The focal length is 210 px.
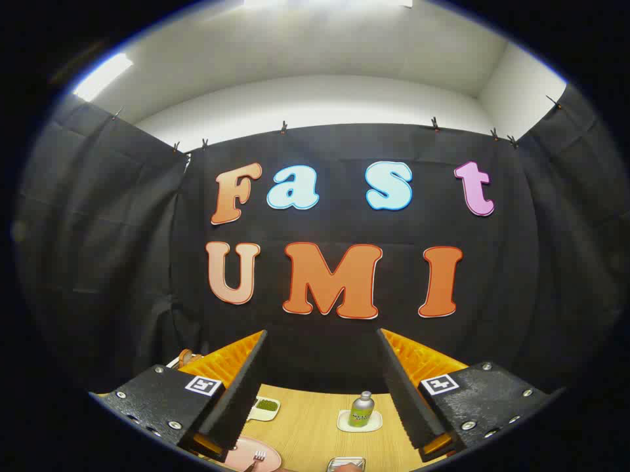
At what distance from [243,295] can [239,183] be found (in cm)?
63.3

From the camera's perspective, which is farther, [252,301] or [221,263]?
[221,263]

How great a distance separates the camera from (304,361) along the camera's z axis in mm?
721

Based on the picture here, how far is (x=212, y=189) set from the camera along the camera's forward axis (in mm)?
1070

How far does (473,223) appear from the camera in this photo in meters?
0.698

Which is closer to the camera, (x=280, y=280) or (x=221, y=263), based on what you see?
(x=280, y=280)

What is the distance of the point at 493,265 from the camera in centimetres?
63.4

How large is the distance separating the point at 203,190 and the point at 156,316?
32.88 inches

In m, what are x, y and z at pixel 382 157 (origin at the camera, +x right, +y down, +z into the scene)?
(0.297, -0.411, 0.875)

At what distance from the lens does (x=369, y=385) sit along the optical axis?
0.628 meters

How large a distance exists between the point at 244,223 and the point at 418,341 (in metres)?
0.931

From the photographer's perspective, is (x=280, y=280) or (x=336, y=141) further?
(x=336, y=141)

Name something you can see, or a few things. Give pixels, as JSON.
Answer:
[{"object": "small green bottle", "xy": [362, 409]}, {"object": "pink plate", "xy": [271, 455]}, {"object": "wire cutlery holder", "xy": [346, 464]}]

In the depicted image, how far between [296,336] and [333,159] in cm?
88.8

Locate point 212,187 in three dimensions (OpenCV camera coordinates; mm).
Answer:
(-572, -315, 1076)

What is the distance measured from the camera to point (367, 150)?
0.901 meters

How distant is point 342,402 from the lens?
54.3 centimetres

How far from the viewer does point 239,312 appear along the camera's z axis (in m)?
0.861
